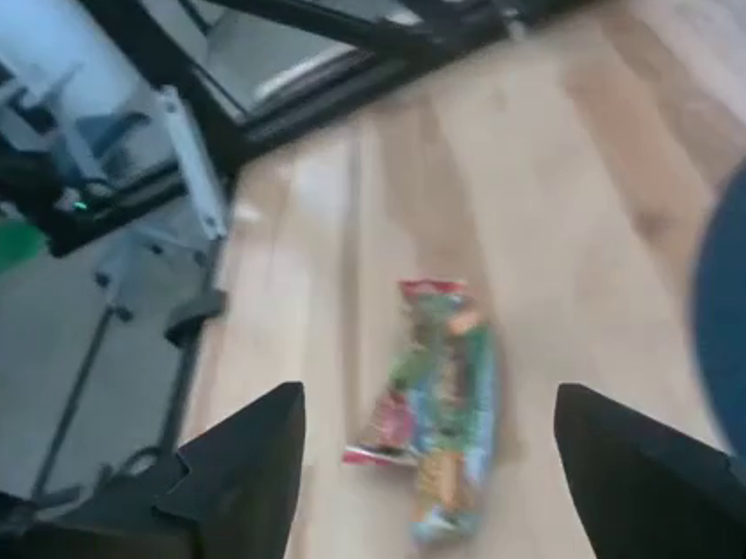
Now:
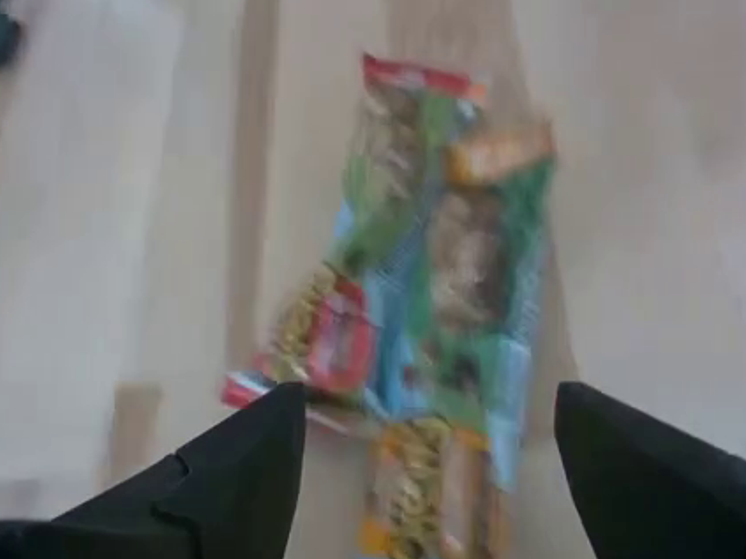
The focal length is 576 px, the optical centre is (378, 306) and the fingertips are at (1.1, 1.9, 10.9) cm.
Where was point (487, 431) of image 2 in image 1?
[466, 453]
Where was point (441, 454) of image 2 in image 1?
[441, 464]
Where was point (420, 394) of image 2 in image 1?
[432, 439]
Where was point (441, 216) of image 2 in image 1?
[440, 355]
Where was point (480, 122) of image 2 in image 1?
[464, 304]
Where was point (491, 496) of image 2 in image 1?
[465, 480]
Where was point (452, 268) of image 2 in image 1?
[444, 379]
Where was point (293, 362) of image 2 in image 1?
[375, 435]
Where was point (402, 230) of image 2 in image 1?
[426, 368]
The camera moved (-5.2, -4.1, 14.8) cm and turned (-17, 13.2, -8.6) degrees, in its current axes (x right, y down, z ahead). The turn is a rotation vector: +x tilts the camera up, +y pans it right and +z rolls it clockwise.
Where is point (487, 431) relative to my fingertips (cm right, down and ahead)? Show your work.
Match in image 1: (466, 453)
Lens distortion: small
Without the rotation = (466, 453) rotated by (17, -13.2, 8.6) degrees = (322, 280)
Parallax in x = 322 - 487 = -165 px
Pixels from centre = 322 - 378 = -56 px
Depth = (focal length · move right - pixels from centre · move ahead) / parallax = (576 · (-5.2) - (-56) · 14.8) / (-165) = (-2995.2 - (-828.8)) / (-165) = -2166.4 / (-165) = 13.1 cm
Right of the camera = (x - centre x) · depth / focal length = (487 - 378) · 13.1 / 576 = 2.5 cm
Down from the camera = (y - centre y) · depth / focal length = (431 - 306) · 13.1 / 576 = 2.8 cm
Offset = (right, down, depth) - fingertips = (2.5, 2.8, 13.1) - (1.1, 1.9, 10.9) = (1.4, 0.9, 2.2) cm
Would closing now pinch that exact spot? no
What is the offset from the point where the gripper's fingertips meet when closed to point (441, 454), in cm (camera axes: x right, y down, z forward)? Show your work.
Match in image 1: (441, 464)
Lens distortion: small
Without the rotation = (441, 464) rotated by (17, -13.2, 8.6) degrees = (296, 287)
Parallax in y = 287 - 454 = -167 px
Pixels from centre = 287 - 306 = -19 px
Depth = (focal length · move down - pixels from centre · move ahead) / parallax = (576 · (-4.1) - (-19) · 14.8) / (-167) = (-2361.6 - (-281.2)) / (-167) = -2080.4 / (-167) = 12.5 cm
Right of the camera = (x - centre x) · depth / focal length = (441 - 378) · 12.5 / 576 = 1.4 cm
Down from the camera = (y - centre y) · depth / focal length = (454 - 306) · 12.5 / 576 = 3.2 cm
Offset = (right, down, depth) - fingertips = (1.4, 3.2, 12.5) - (1.1, 1.9, 10.9) = (0.3, 1.3, 1.6) cm
Would closing now pinch that exact spot? no
